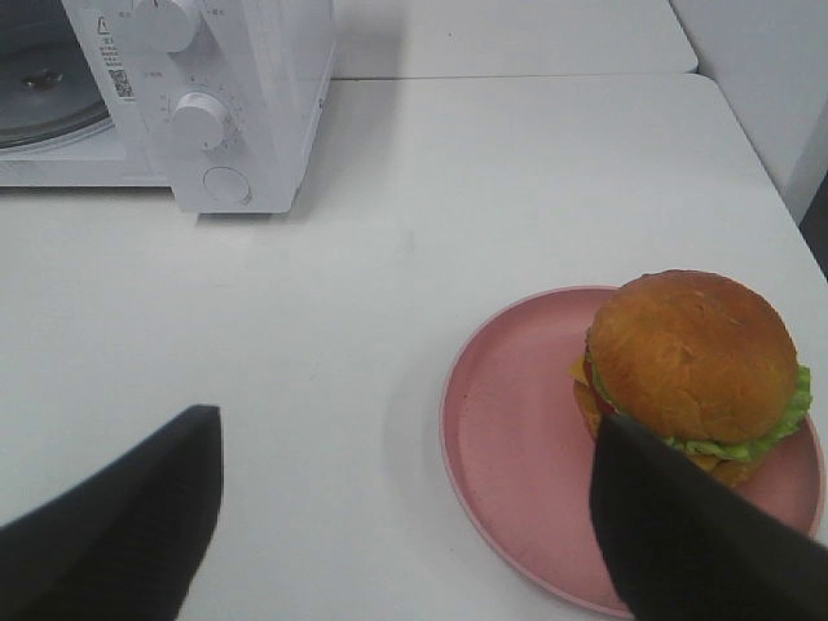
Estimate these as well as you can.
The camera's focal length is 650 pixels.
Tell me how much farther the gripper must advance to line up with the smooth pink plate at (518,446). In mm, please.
around 223 mm
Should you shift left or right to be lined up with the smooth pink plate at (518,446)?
right
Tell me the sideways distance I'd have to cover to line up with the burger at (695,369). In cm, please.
right 13.5 cm
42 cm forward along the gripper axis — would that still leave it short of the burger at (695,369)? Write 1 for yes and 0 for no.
0
